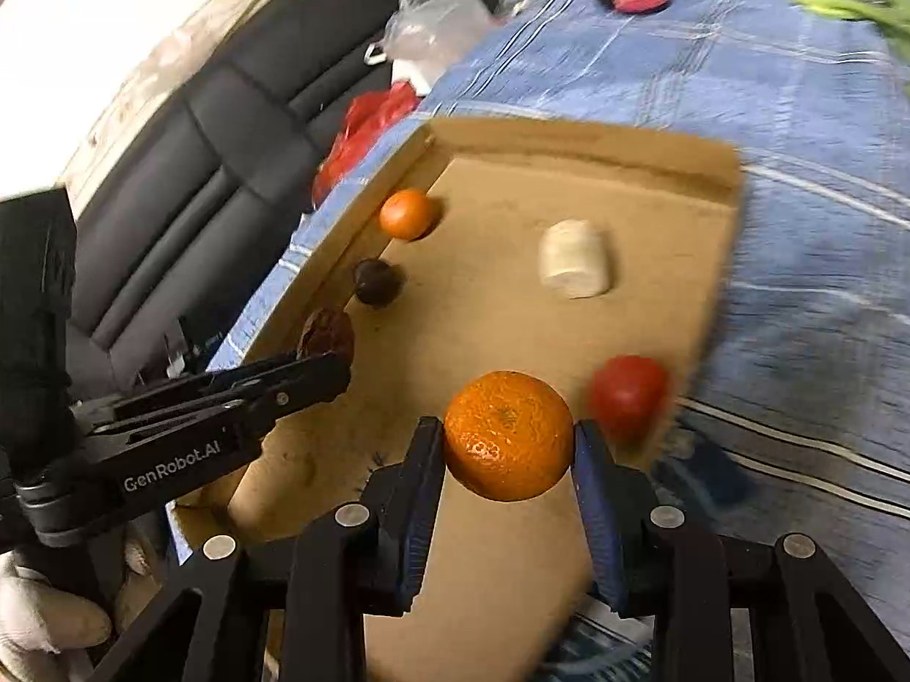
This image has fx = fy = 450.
How much is the width of the orange at (508,427)?
A: 0.7 inches
B: 0.4 inches
C: 2.4 inches
D: 1.3 inches
=> D: 1.3 inches
Judging from the image, how far is the shallow cardboard tray at (508,569) from the orange at (508,427)?
A: 3.6 inches
B: 2.5 inches
C: 7.4 inches
D: 5.2 inches
=> A: 3.6 inches
